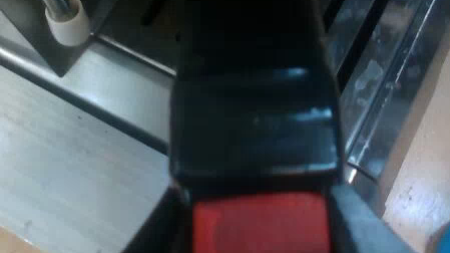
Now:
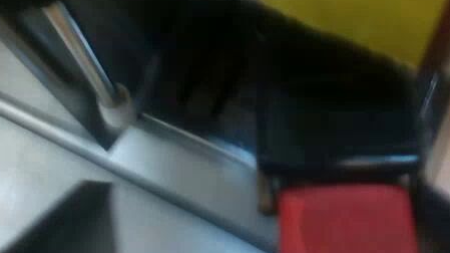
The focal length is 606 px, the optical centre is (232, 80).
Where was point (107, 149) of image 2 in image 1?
[60, 74]
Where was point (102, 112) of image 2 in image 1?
[51, 27]
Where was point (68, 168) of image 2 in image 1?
[16, 93]
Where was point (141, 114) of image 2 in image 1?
[99, 37]
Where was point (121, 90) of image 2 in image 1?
[73, 2]
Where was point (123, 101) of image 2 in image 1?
[75, 15]
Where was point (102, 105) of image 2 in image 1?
[51, 18]
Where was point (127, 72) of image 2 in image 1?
out of view
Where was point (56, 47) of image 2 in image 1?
out of view
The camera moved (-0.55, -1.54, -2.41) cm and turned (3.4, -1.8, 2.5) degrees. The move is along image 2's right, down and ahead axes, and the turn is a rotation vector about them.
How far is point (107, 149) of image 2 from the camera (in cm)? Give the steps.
In image 1: (60, 74)
Lens distortion: small
Without the rotation = (60, 74) rotated by (-3.4, 1.8, -2.5) degrees = (81, 117)
Shift in y = 117 − 149 = -32 px
Pixels from centre = 117 − 80 = 37 px
Depth = (focal length × move down − pixels from centre × move ahead) / shift = (606 × (-1.54) − 37 × (-2.41)) / (-32) = (-933.24 − (-89.17)) / (-32) = -844.07 / (-32) = 26.4 cm
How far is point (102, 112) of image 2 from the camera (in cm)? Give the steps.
In image 1: (51, 27)
Lens distortion: small
Without the rotation = (51, 27) rotated by (-3.4, 1.8, -2.5) degrees = (71, 71)
Shift in y = 71 − 112 = -41 px
Pixels from centre = 71 − 80 = -9 px
Depth = (focal length × move down − pixels from centre × move ahead) / shift = (606 × (-1.54) − (-9) × (-2.41)) / (-41) = (-933.24 − 21.69) / (-41) = -954.93 / (-41) = 23.3 cm
